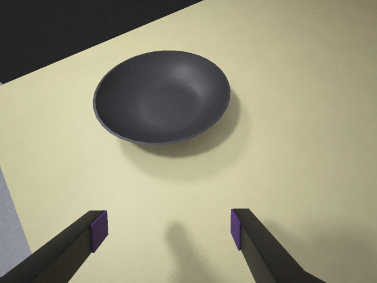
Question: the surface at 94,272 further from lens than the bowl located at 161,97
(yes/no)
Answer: no

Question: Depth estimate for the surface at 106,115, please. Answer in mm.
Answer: 189mm

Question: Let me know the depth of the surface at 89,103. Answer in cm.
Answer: 23.7cm

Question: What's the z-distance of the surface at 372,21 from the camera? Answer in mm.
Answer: 357mm

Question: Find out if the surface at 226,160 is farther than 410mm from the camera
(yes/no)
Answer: no

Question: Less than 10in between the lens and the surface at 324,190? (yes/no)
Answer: yes

